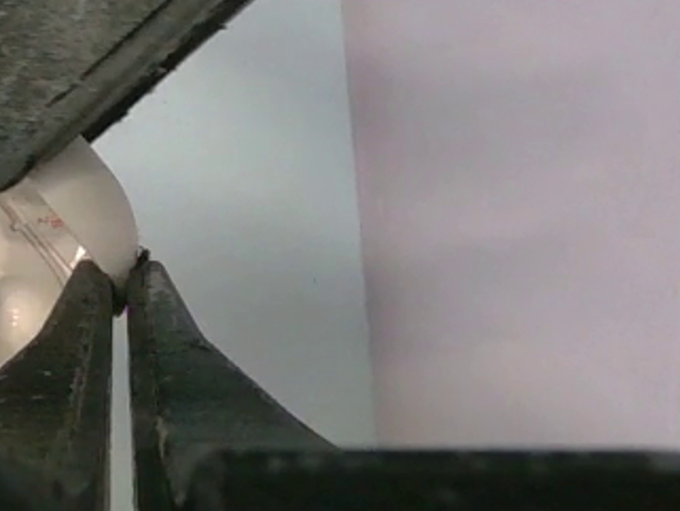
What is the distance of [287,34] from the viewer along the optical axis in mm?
651

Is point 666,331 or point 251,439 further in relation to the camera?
point 666,331

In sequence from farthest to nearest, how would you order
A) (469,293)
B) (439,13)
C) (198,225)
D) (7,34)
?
(439,13), (469,293), (198,225), (7,34)

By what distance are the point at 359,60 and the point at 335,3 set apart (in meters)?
0.050

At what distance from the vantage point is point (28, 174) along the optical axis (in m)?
0.120

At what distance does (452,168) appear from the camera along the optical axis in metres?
0.647

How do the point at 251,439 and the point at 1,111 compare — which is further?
the point at 1,111

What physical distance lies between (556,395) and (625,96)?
0.181 m

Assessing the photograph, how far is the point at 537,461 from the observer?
38 millimetres

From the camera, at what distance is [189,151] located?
0.546 metres

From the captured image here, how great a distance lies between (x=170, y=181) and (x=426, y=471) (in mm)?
506

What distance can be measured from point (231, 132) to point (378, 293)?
16.3 cm

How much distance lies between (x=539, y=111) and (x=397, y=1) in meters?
0.148

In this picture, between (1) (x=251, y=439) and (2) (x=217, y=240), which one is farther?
(2) (x=217, y=240)

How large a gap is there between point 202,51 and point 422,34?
0.588ft

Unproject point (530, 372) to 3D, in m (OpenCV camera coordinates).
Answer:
(0.109, 0.068, 0.595)

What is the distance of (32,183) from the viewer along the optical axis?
13.1 cm

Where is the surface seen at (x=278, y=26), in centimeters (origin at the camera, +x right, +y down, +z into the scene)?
(-4.4, -16.3, 64.6)

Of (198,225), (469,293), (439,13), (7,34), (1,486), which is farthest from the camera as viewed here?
(439,13)

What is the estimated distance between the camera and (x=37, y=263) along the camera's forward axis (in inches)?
5.68

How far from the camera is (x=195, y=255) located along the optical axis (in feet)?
1.751

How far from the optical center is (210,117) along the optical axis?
568 mm

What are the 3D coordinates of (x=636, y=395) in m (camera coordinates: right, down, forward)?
(0.157, 0.075, 0.559)
